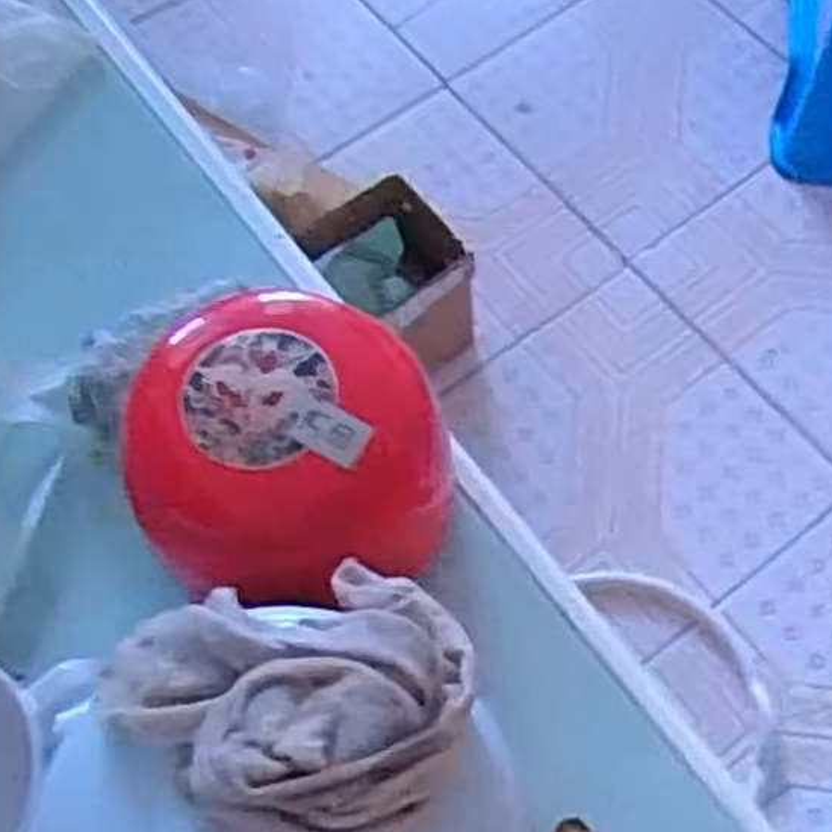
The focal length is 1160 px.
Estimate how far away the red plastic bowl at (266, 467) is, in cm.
50.3
